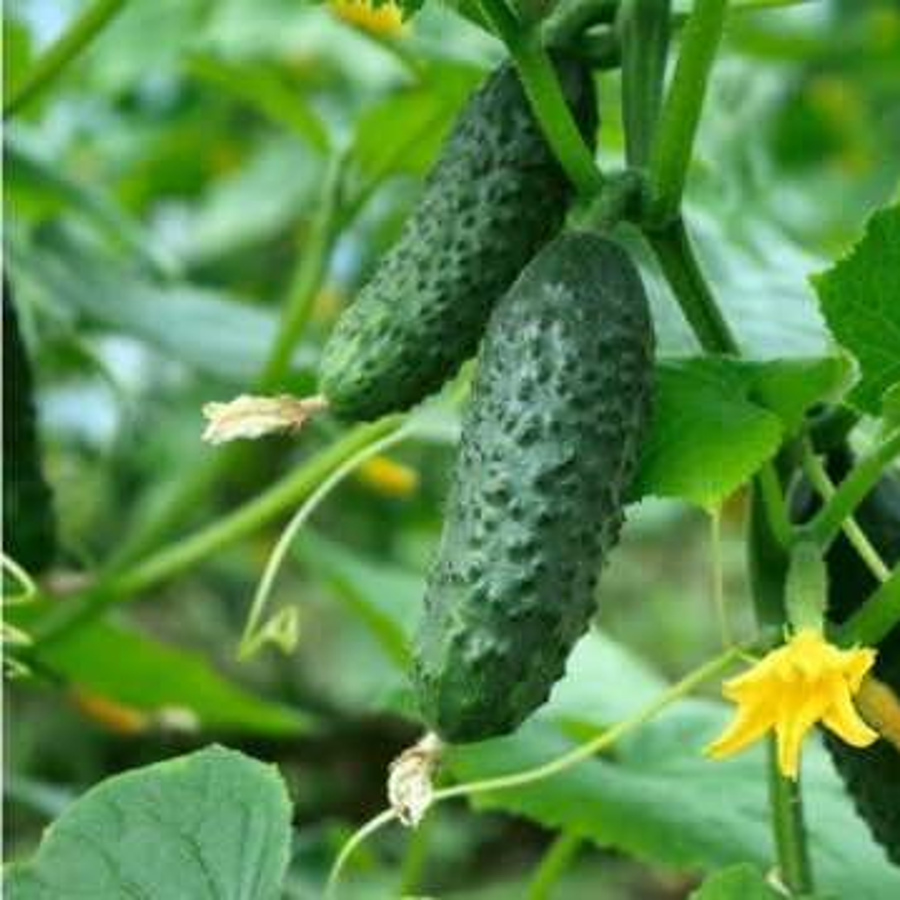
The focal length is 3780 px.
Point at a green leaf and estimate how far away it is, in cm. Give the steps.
Pixel: (164, 680)
Edges: (46, 643), (309, 728)
Size in pixels = sqrt((309 - 46)**2 + (728 - 643)**2) = 276 px
Real size ~ 7.9 cm
Depth = focal length * real size / size in pixels = 3780 * 7.9 / 276 = 108.2 cm
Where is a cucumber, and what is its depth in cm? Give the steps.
Pixel: (532, 490)
Edges: (467, 740), (602, 239)
Size in pixels = sqrt((602 - 467)**2 + (740 - 239)**2) = 519 px
Real size ~ 9.9 cm
Depth = focal length * real size / size in pixels = 3780 * 9.9 / 519 = 72.1 cm
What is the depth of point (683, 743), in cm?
98.0
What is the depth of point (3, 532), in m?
0.926
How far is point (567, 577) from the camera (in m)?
0.715
